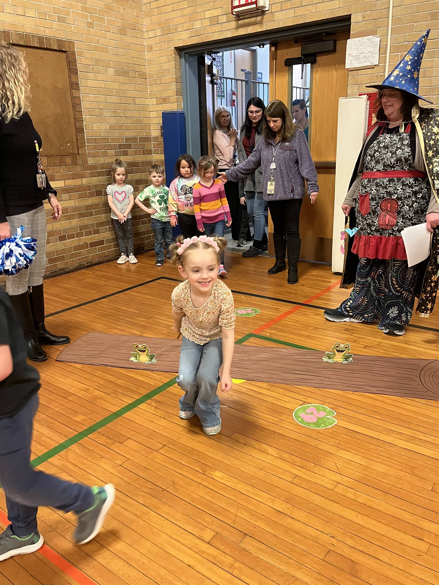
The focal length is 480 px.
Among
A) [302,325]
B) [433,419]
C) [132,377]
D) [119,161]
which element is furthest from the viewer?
[119,161]

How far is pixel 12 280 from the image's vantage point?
2814 millimetres

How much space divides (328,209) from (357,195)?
1493mm

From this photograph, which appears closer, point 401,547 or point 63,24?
point 401,547

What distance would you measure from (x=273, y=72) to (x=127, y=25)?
1.89 metres

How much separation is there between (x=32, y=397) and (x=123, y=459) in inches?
33.4

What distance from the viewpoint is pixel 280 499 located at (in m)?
1.80

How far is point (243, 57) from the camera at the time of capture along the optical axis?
8586mm

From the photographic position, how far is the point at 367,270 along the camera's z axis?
3395 millimetres

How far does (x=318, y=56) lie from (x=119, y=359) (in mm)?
3578

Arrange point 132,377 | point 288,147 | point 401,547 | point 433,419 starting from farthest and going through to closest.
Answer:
point 288,147 → point 132,377 → point 433,419 → point 401,547

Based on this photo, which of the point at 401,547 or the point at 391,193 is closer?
the point at 401,547

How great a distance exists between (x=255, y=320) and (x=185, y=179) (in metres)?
1.98

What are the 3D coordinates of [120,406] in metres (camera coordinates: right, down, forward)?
(-0.52, 0.60, 2.49)

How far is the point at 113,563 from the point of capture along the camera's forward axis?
155cm

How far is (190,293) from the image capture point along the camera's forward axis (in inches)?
83.0

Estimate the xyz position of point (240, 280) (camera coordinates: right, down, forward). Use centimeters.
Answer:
(21, -12, 463)

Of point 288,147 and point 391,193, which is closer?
point 391,193

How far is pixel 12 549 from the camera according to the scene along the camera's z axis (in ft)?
5.22

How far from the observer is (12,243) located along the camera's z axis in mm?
2084

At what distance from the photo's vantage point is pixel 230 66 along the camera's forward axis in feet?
27.2

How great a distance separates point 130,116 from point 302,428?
4.67 metres

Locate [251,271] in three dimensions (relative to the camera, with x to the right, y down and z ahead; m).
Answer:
(0.34, -0.22, 4.93)
